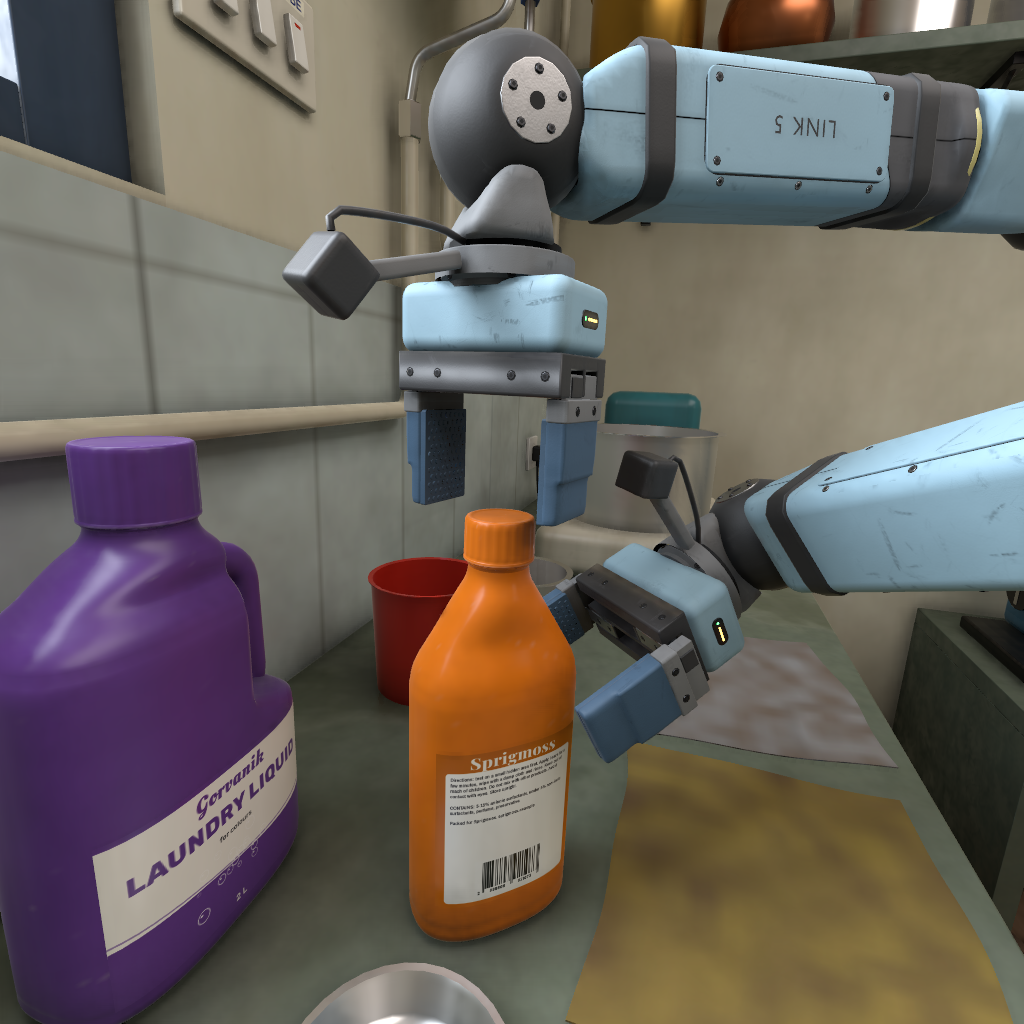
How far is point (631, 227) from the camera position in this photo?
149.0cm

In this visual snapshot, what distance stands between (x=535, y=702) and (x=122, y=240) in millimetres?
416

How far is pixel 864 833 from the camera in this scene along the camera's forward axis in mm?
436

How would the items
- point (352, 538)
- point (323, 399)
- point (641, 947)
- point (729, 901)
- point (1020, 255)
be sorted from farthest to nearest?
1. point (1020, 255)
2. point (352, 538)
3. point (323, 399)
4. point (729, 901)
5. point (641, 947)

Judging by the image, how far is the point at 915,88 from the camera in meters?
0.309

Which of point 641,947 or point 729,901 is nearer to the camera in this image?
point 641,947

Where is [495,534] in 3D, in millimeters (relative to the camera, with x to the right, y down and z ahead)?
(-9, 12, 301)

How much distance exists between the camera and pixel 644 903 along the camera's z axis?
0.370 meters

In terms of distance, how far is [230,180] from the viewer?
49.4cm

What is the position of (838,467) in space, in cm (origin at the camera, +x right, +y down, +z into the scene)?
(18.1, -2.5, 32.1)

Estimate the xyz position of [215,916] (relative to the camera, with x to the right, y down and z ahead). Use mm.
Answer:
(-168, 229, 327)

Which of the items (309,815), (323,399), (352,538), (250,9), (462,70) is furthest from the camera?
(352,538)

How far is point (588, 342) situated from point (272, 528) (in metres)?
0.423

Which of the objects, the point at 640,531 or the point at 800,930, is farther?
the point at 640,531

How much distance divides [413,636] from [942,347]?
1444 millimetres

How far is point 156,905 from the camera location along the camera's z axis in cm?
29.1

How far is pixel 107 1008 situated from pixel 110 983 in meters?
0.014

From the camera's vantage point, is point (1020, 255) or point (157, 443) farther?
point (1020, 255)

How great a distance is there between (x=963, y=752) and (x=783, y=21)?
1473 mm

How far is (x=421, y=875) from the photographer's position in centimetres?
33.3

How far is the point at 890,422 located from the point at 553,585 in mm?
1143

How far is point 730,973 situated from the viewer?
32.8 cm

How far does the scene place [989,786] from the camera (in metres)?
1.078
